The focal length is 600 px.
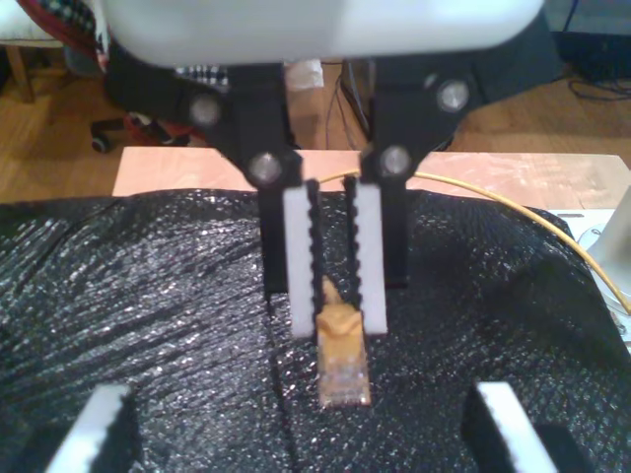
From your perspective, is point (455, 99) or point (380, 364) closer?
point (455, 99)

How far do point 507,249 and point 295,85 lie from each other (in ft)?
3.378

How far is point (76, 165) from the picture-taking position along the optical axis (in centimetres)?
175.0

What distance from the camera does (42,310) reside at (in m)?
0.440

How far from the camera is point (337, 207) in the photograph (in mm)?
532

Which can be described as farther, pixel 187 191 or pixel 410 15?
pixel 187 191

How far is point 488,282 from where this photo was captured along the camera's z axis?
0.487 meters

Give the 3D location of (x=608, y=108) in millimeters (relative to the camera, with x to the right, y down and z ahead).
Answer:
(1081, -489, 2246)

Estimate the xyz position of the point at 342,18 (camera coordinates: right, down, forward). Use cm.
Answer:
(0.4, -3.7, 10.0)

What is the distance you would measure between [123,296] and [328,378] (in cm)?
35.4

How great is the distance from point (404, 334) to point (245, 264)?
13.6 centimetres

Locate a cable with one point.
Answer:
[342, 346]

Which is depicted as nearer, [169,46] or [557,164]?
[169,46]

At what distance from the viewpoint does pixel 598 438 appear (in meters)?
0.402

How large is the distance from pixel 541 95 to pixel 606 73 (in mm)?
356

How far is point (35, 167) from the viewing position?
1731 millimetres

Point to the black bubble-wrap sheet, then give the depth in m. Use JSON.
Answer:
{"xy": [149, 295], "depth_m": 0.452}

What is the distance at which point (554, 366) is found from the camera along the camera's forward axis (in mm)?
437

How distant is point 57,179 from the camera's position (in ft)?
5.586
